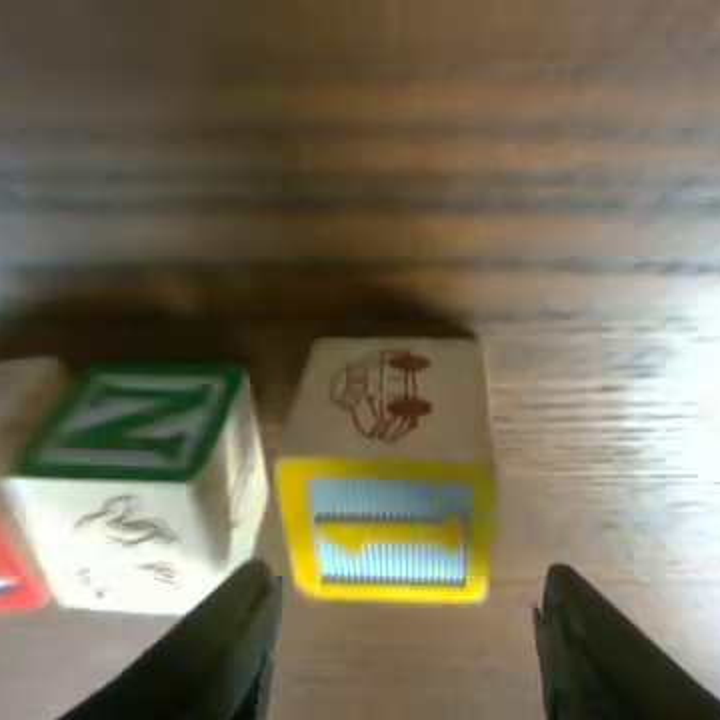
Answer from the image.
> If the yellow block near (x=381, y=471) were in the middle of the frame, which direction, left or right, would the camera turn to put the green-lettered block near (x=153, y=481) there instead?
left
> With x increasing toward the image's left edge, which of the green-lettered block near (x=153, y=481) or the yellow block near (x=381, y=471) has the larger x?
the green-lettered block
